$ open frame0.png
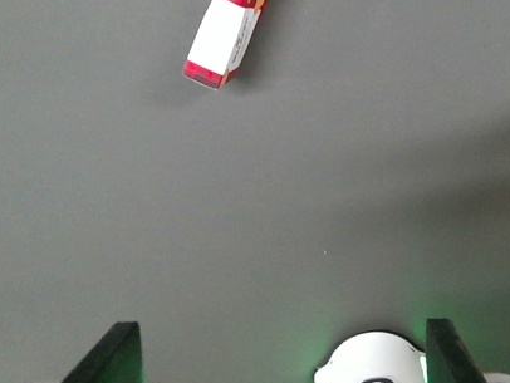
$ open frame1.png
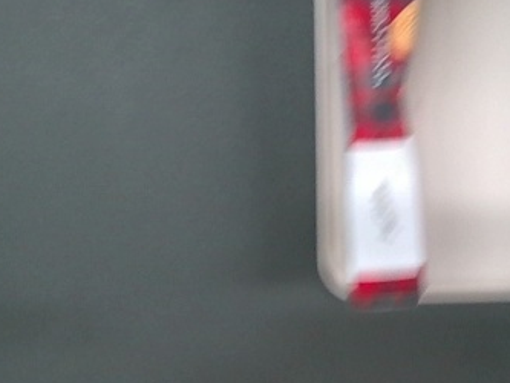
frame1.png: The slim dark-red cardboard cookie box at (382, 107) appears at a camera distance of 32 cm.
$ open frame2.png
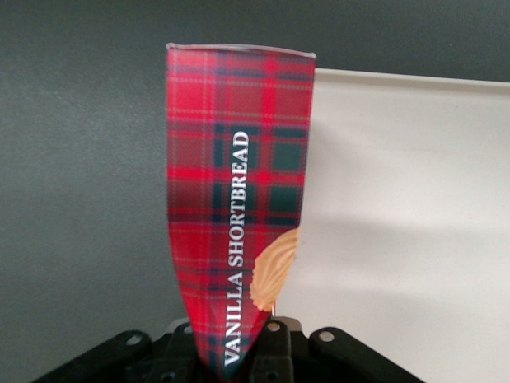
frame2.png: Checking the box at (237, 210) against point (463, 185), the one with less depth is the box at (237, 210).
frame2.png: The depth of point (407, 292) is 23 cm.
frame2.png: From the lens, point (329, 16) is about 22 cm away.
